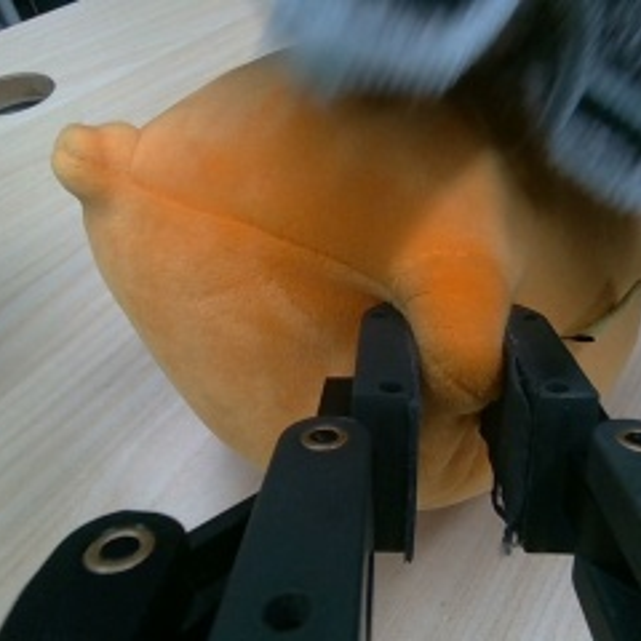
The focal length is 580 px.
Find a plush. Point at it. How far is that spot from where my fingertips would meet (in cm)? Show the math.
Where the fingertips would meet: at (450, 359), depth ≈ 11.4 cm
Plush: at (289, 206), depth ≈ 11.1 cm
Forward = object depth - fingertip depth = 11.1 - 11.4 = -0.3 cm
Right of the fingertips ≈ -3.1 cm
Down from the fingertips ≈ -2.9 cm
Distance = sqrt(forward^2 + right^2 + down^2) = sqrt((-0.3)^2 + (-3.1)^2 + (-2.9)^2) = 4.3 cm
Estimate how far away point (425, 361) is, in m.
0.089
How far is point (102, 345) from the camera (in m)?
0.216
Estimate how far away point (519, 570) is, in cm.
16.5
